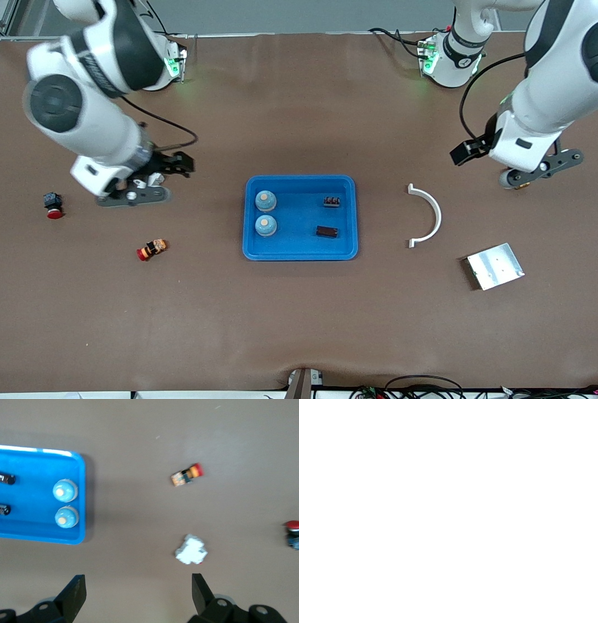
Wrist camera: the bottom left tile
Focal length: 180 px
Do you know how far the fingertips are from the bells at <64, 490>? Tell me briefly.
Around 40.6 cm, I'd say.
